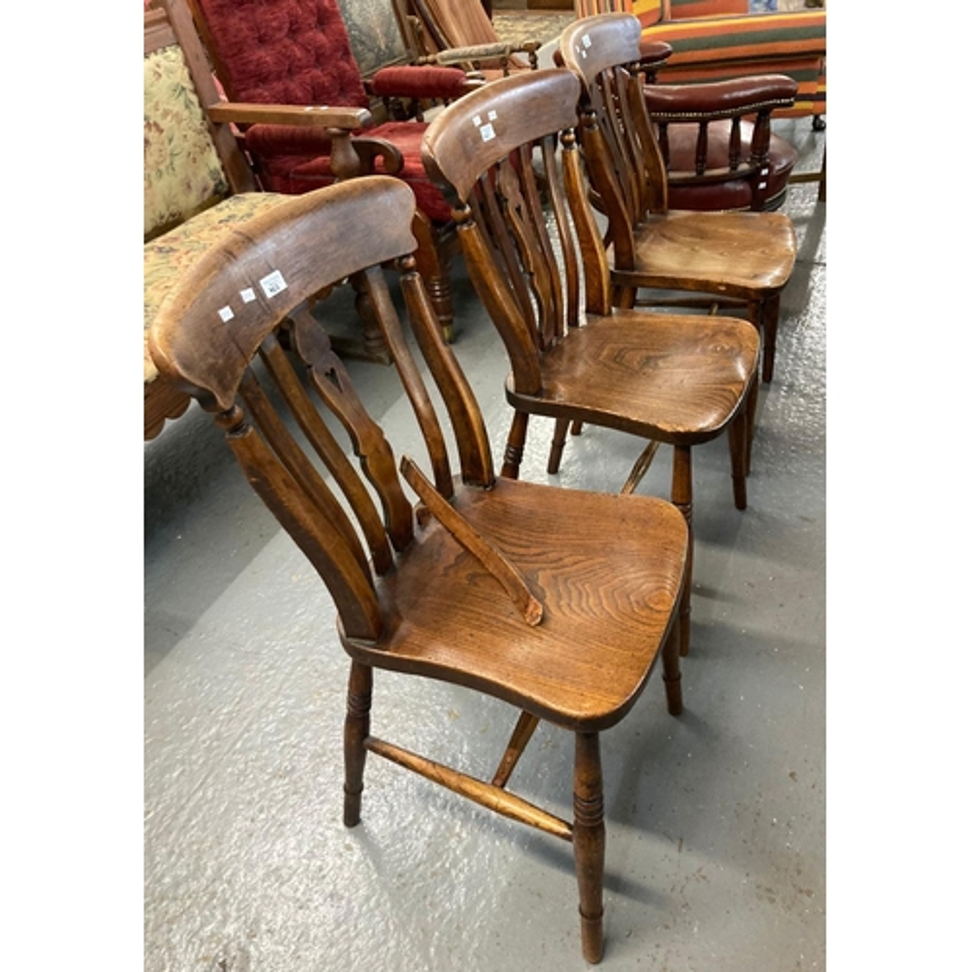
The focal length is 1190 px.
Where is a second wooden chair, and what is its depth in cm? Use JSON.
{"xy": [547, 308], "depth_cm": 180.2}
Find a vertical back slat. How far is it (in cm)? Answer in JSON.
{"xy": [325, 451], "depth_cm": 134.3}
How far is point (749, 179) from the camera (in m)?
2.36
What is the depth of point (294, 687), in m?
1.90
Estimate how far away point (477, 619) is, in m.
1.43
